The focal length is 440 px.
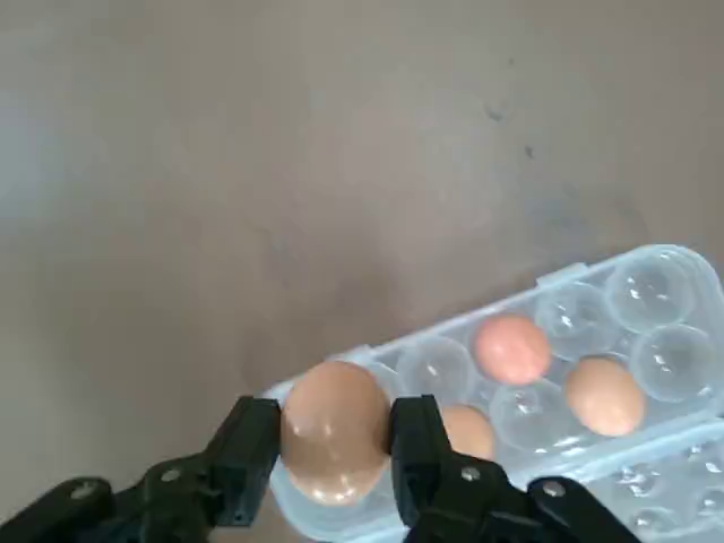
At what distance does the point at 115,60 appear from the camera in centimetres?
31.9

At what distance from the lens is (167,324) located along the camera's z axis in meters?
0.33

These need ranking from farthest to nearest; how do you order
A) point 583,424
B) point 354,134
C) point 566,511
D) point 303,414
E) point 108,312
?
point 108,312 > point 354,134 > point 583,424 > point 303,414 > point 566,511

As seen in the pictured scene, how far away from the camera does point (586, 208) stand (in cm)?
29.6

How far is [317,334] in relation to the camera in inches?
12.57

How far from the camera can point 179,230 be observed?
1.062ft

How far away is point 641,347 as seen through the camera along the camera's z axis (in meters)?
0.28

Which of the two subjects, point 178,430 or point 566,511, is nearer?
point 566,511

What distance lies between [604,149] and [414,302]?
0.540 ft

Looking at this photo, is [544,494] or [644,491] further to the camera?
[644,491]

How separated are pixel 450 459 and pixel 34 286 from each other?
1.197 feet

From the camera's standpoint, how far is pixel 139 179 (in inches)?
12.74

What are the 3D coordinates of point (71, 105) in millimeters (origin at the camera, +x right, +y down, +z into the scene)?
(-220, -128, 325)

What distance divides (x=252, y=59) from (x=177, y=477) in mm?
294

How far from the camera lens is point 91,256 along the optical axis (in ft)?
1.09

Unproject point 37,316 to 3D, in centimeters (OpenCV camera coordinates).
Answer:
(-25.6, 3.1, 33.9)

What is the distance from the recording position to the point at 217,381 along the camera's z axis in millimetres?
329

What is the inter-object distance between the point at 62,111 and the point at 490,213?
0.33 meters

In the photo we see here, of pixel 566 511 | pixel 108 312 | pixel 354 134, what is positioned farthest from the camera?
pixel 108 312

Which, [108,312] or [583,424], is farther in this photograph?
[108,312]

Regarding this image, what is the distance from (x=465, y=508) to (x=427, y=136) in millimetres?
260

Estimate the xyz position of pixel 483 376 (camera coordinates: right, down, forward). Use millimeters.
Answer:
(77, 65, 286)

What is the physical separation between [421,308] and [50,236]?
0.944ft
